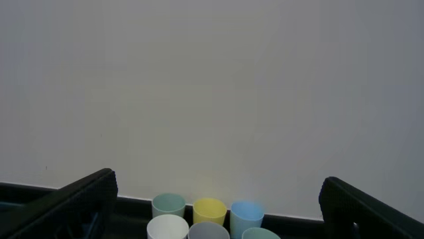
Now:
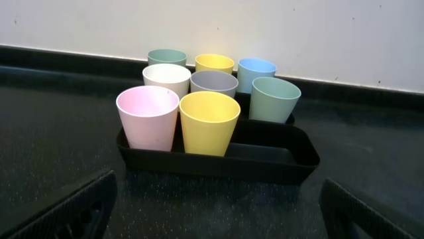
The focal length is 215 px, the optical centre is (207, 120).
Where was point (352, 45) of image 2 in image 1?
hidden
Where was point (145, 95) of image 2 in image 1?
out of view
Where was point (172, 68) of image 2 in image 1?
[172, 221]
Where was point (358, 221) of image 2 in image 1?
on the gripper
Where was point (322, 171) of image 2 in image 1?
out of view
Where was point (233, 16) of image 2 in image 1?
[224, 168]
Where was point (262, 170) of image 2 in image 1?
out of view
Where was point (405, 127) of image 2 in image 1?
out of view
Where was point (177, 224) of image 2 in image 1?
out of view
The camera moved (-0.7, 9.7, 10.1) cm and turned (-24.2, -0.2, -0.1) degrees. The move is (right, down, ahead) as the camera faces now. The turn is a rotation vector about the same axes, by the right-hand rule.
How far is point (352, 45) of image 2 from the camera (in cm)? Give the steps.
Same point in image 1: hidden, so can't triangulate
Depth by eye: about 44.7 cm
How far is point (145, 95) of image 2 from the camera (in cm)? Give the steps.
Same point in image 1: out of view, so can't triangulate
Depth by eye: about 28.2 cm
